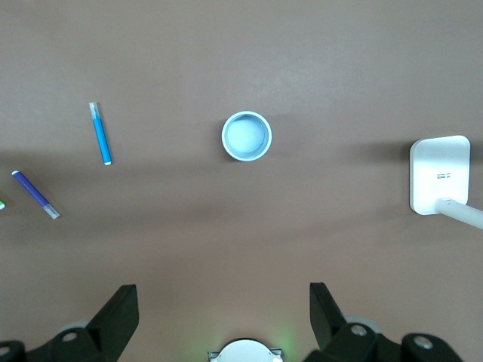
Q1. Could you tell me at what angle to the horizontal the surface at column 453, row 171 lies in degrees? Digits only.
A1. 3

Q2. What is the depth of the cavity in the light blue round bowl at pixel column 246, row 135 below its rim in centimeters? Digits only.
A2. 8.5

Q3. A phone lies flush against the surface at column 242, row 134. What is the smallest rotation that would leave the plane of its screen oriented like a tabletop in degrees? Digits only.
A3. 9

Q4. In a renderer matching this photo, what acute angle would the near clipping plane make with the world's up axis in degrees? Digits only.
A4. 77

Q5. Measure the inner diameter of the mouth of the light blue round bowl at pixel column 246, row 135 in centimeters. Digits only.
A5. 8.2

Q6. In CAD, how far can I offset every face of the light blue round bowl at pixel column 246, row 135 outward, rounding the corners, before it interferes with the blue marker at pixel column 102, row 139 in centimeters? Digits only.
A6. 25.1

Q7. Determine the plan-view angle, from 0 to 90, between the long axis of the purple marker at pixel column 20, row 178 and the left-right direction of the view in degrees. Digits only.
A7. 54

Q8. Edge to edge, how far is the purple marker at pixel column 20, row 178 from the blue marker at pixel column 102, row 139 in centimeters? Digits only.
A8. 16.7

